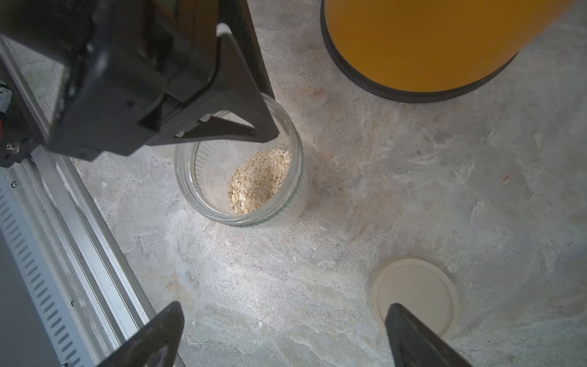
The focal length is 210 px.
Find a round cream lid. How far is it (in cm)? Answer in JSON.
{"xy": [406, 280], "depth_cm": 21.1}
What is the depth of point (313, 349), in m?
0.229
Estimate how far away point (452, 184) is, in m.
0.230
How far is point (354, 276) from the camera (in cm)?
23.2
